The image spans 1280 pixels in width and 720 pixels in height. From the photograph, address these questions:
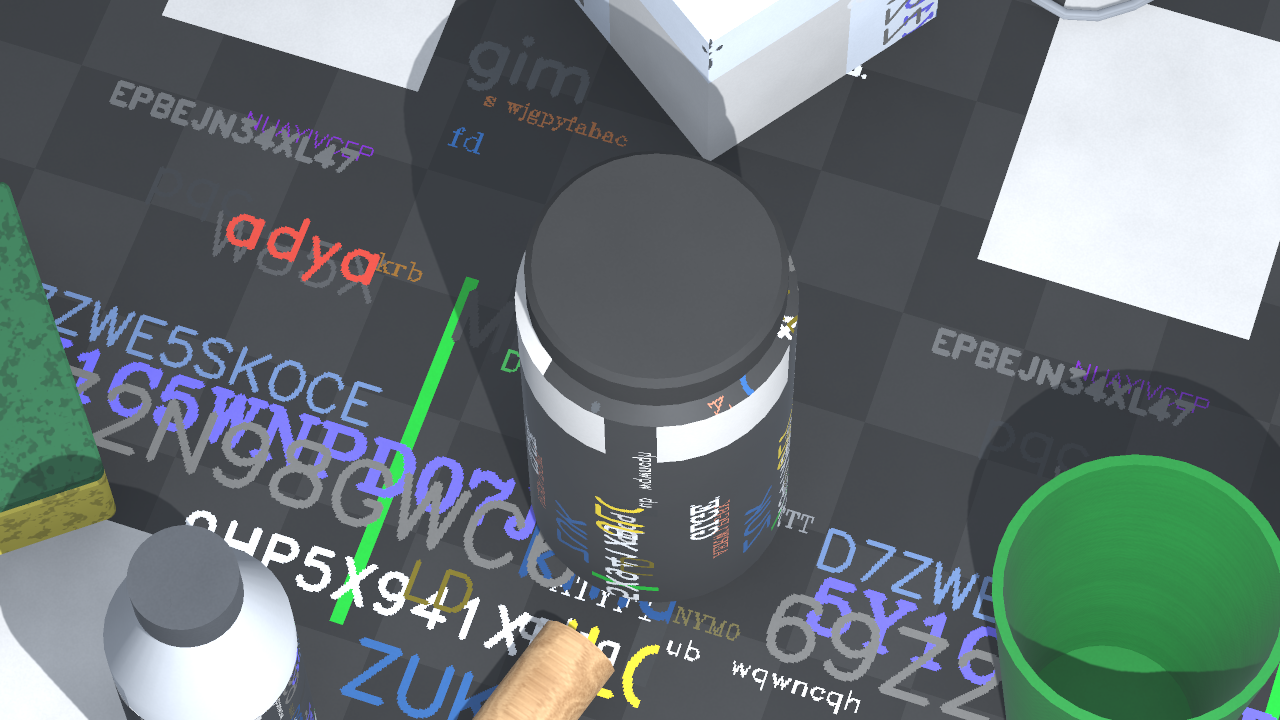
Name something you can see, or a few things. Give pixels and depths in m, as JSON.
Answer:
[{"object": "jar", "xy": [657, 374], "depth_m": 1.106}]

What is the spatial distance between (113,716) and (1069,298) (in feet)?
1.041

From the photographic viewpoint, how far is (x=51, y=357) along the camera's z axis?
1.240m

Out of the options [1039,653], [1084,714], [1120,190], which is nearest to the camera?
[1084,714]

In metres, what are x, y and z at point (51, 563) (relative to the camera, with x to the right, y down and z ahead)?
(-0.176, 0.061, 1.251)

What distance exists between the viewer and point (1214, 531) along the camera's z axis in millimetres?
1156

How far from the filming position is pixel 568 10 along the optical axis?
1.329 metres

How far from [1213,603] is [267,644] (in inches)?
10.52

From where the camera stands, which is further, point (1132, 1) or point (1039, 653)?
point (1132, 1)

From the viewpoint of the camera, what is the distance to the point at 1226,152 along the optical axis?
51.40 inches

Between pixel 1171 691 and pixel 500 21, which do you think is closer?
pixel 1171 691

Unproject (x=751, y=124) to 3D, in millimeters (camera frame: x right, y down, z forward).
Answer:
(35, -73, 1302)

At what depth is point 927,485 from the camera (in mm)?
1259

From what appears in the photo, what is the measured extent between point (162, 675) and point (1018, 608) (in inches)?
9.43

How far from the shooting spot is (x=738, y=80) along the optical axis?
4.165 feet

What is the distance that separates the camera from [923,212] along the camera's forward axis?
1.298 meters

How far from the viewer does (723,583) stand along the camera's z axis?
123.7cm

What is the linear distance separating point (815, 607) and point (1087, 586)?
0.289 feet
